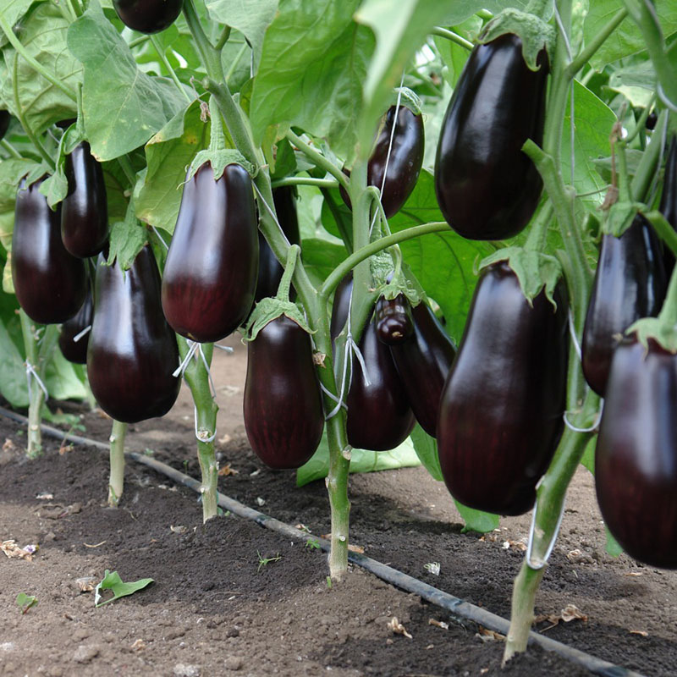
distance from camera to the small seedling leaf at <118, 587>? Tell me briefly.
113.5 cm.
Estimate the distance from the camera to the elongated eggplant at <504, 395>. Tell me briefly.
Close to 82.9 cm.
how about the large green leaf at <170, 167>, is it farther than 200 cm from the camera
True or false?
False.
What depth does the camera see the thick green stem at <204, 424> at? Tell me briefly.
Somewhere near 124.5 cm.
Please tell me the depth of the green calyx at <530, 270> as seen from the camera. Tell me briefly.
It's roughly 83.5 cm from the lens.
